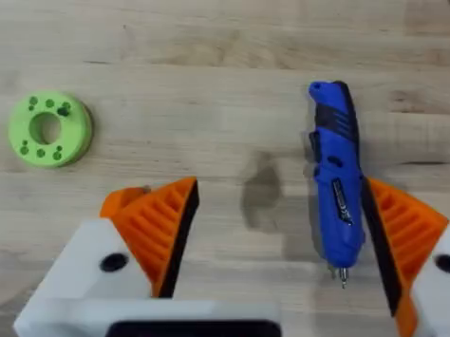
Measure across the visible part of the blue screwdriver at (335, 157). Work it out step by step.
Physical size ~ 23.4 cm
Endpoints: (329, 82), (346, 283)
Size in pixels = sqrt((346 - 329)**2 + (283 - 82)**2) = 202 px
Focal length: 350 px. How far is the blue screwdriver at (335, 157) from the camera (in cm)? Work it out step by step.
Distance = focal length * physical size / size in pixels = 350 * 23.4 / 202 = 40.5 cm
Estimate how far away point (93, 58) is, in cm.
42.1
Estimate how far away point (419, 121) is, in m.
0.42
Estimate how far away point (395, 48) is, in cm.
42.0
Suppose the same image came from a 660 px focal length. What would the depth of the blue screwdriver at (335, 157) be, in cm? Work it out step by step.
Distance = focal length * physical size / size in pixels = 660 * 23.4 / 202 = 76.5 cm
